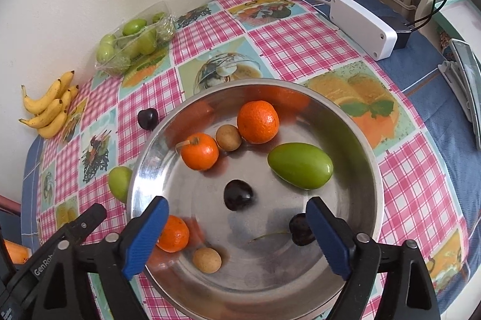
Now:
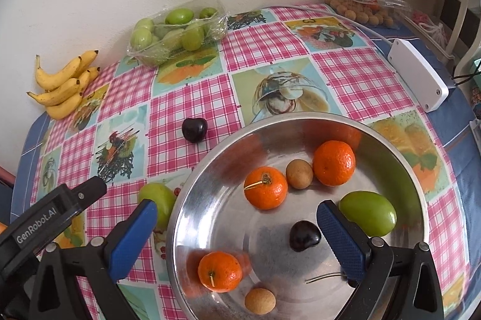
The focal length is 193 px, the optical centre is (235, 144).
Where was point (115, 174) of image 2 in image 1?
[96, 170]
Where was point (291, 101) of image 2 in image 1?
[226, 77]
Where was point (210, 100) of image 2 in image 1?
[161, 92]
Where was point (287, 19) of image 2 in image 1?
[230, 6]
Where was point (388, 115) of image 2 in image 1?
[327, 70]
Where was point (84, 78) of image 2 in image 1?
[66, 97]
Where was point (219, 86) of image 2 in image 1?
[168, 79]
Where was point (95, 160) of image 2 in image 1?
[81, 163]
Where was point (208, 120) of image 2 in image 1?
[159, 109]
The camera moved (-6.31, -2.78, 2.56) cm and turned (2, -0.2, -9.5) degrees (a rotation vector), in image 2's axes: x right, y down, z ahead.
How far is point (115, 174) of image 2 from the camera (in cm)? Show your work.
Same point in image 1: (96, 170)
Lens distortion: too large to triangulate
Estimated depth ≈ 22.2 cm
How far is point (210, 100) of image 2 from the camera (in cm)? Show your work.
Same point in image 1: (161, 92)
Lens distortion: too large to triangulate
Estimated depth ≈ 24.1 cm
